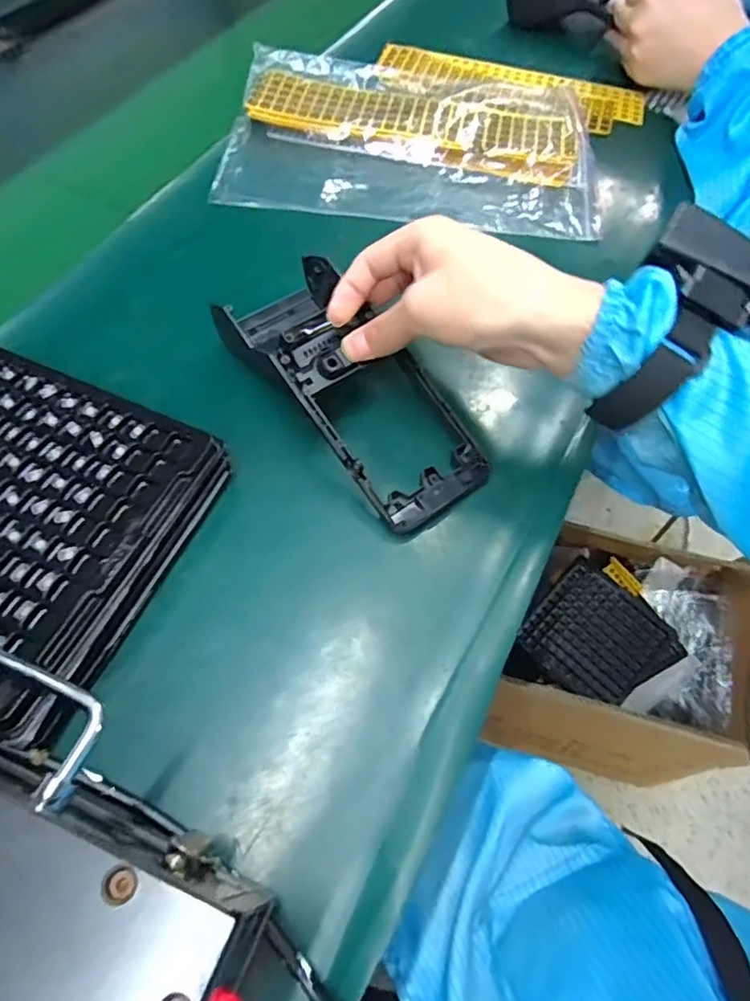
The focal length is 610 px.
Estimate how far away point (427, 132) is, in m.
0.49
